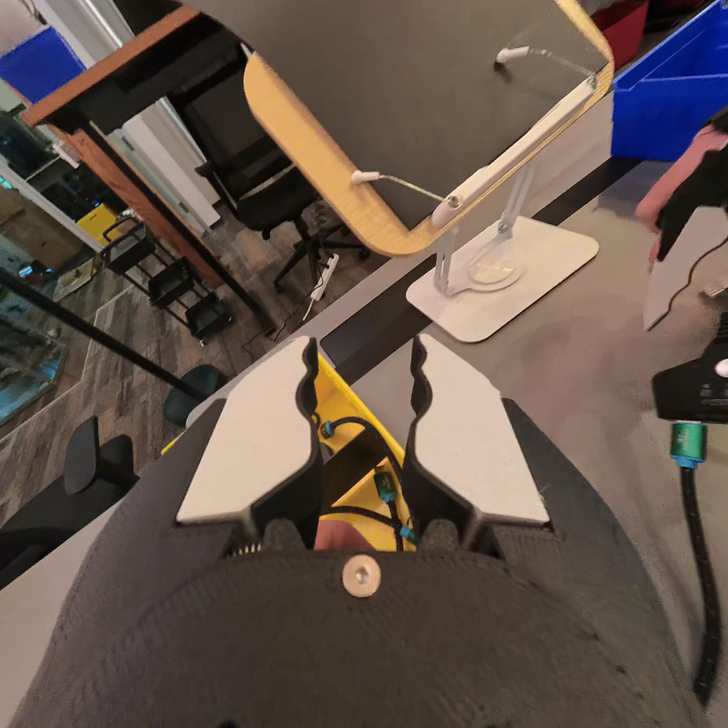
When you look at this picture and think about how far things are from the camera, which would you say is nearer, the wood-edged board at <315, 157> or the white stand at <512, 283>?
wood-edged board
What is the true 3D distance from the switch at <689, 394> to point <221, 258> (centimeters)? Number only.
320
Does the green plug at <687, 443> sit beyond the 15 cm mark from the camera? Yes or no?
Yes
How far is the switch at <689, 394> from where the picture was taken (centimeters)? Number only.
23
